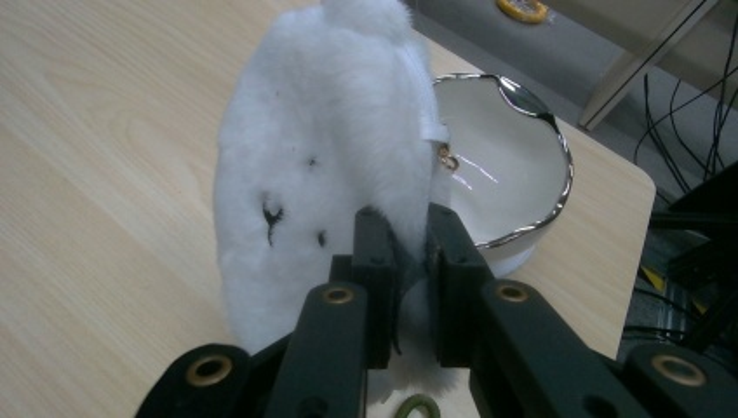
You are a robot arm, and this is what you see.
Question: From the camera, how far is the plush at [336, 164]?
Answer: About 10.8 centimetres.

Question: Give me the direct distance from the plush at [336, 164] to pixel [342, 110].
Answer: About 1.7 centimetres.

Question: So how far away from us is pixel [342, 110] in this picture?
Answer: About 9.7 centimetres.

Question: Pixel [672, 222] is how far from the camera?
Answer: About 115.9 centimetres.

